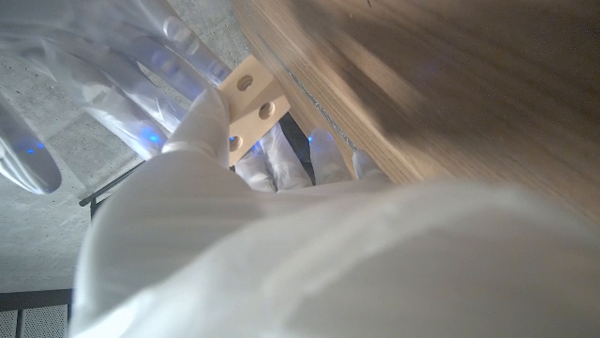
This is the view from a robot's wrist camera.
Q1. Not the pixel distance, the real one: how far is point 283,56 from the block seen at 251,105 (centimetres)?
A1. approximately 30.7 centimetres

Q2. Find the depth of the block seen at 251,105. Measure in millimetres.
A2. approximately 130 millimetres

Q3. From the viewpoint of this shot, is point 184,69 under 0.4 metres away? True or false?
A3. true

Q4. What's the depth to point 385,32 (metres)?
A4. approximately 0.139 metres

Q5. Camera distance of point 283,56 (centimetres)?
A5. approximately 39.0 centimetres

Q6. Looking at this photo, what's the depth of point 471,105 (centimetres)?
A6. approximately 11.3 centimetres

